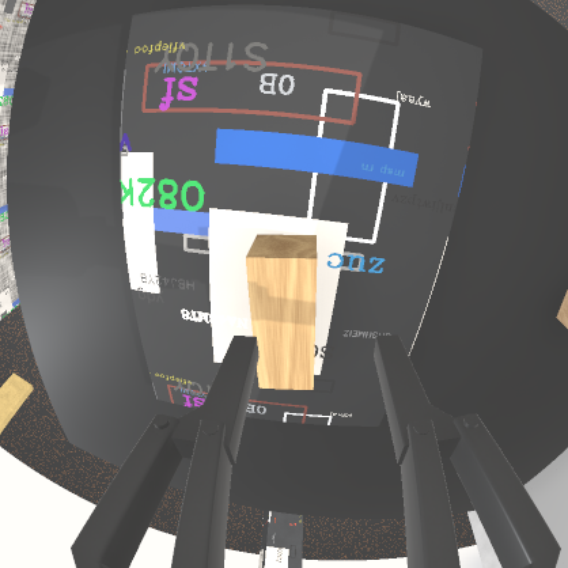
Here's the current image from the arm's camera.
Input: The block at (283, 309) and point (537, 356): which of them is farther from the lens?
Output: point (537, 356)
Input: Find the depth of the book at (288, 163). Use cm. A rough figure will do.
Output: 13
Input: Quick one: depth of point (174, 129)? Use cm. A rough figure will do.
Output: 13
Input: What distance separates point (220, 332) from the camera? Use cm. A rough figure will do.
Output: 18
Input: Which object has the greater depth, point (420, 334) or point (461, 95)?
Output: point (420, 334)
